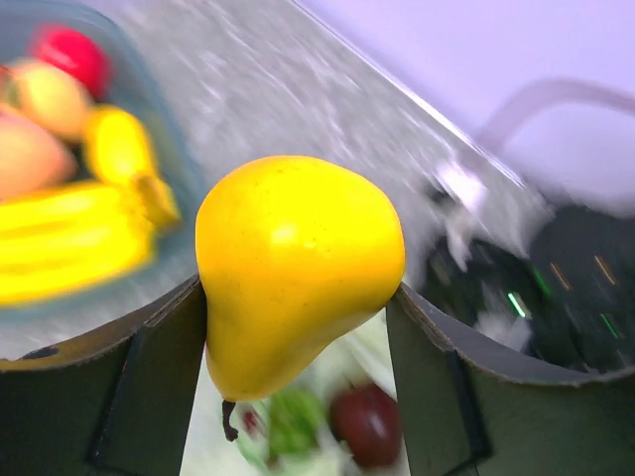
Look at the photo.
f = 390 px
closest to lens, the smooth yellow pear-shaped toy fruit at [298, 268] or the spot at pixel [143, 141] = The smooth yellow pear-shaped toy fruit at [298, 268].
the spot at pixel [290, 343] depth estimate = 0.123 m.
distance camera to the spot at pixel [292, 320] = 0.114 m.
